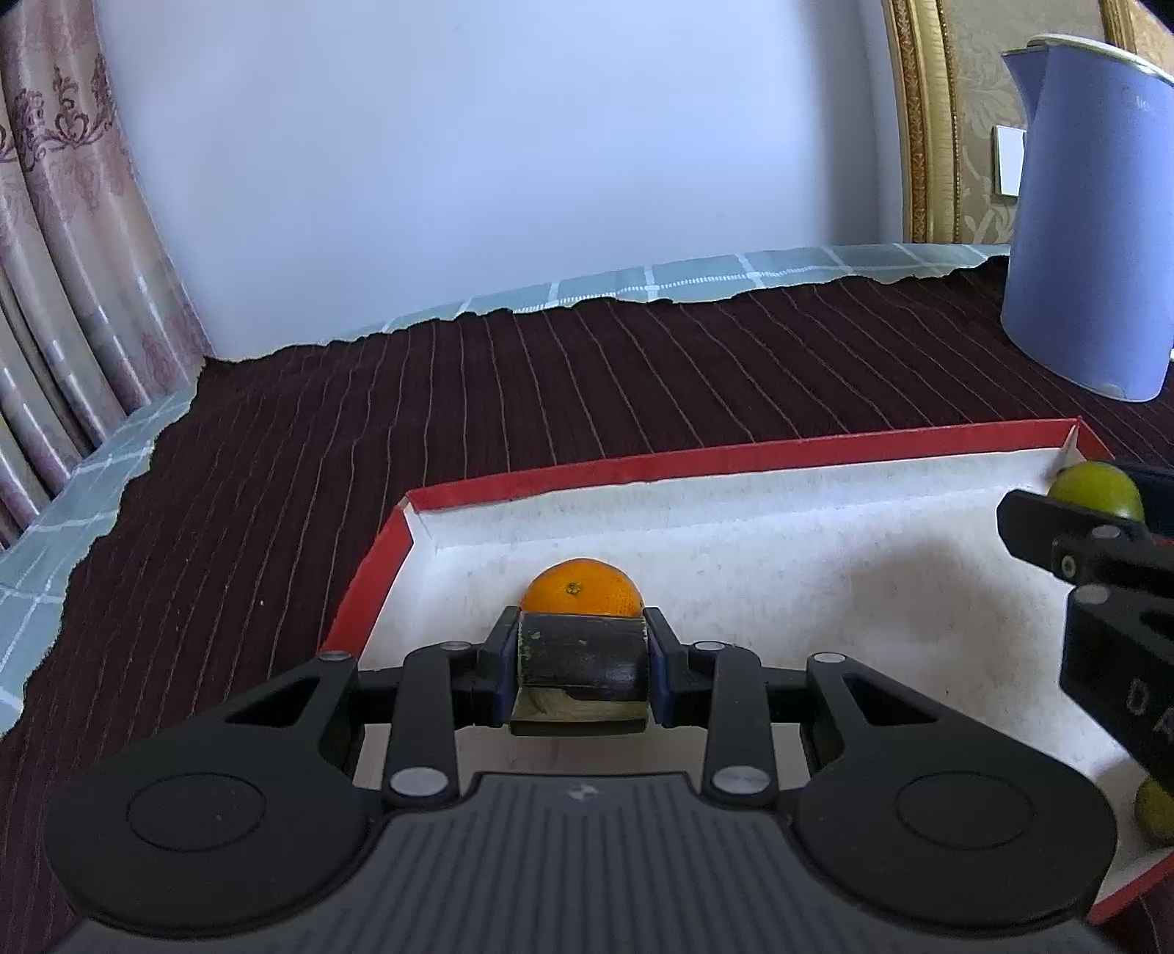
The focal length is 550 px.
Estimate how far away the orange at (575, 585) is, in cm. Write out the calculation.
Physical size ≈ 3.2 cm
Edges: (531, 583), (636, 588)
Apparent size = sqrt((636 - 531)^2 + (588 - 583)^2) = 105 px
Distance = focal length * physical size / apparent size = 550 * 3.2 / 105 = 16.8 cm
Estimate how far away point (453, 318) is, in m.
0.454
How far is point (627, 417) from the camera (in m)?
0.295
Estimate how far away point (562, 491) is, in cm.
21.6
